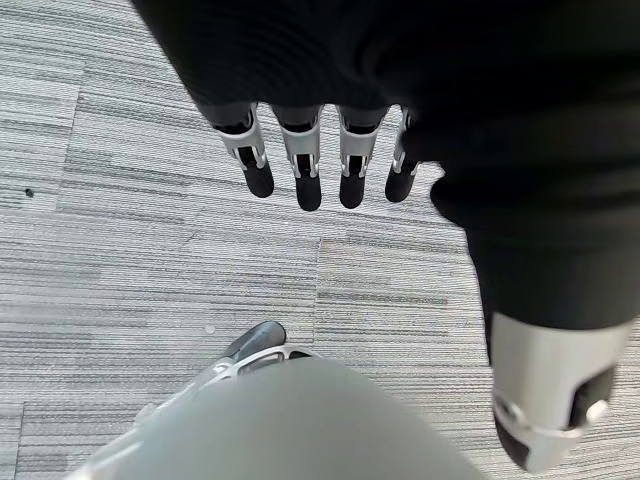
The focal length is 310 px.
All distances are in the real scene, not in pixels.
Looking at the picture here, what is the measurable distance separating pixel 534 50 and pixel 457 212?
0.031m

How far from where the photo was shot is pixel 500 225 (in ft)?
0.201

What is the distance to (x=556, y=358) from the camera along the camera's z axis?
0.225 ft

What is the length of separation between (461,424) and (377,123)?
65.9cm

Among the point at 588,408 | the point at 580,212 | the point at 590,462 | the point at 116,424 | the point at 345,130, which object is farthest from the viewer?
the point at 590,462

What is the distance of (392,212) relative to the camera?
0.629 meters

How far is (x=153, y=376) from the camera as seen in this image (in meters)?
0.516

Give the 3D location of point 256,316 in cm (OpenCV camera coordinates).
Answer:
(-12.4, 10.3, 55.0)

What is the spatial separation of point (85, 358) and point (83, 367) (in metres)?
0.014

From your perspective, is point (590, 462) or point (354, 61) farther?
point (590, 462)

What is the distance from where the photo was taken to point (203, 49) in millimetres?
67

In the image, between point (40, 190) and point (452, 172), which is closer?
point (452, 172)

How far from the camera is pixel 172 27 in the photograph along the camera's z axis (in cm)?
6.4

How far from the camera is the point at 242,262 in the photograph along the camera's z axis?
1.823 feet

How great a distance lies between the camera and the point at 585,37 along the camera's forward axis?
0.043 metres

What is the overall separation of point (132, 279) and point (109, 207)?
12.6 cm

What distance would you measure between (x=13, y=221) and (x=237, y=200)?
34.3 centimetres

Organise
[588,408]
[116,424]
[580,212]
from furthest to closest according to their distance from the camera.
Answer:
[116,424] > [588,408] > [580,212]

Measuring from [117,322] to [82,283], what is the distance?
0.272 feet

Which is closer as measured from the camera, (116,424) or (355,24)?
(355,24)

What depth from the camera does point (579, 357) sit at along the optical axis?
6.7 centimetres

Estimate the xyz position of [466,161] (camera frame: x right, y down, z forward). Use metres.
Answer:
(0.027, -0.019, 0.062)

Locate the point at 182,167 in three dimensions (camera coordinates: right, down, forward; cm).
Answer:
(-25.4, -15.9, 55.2)
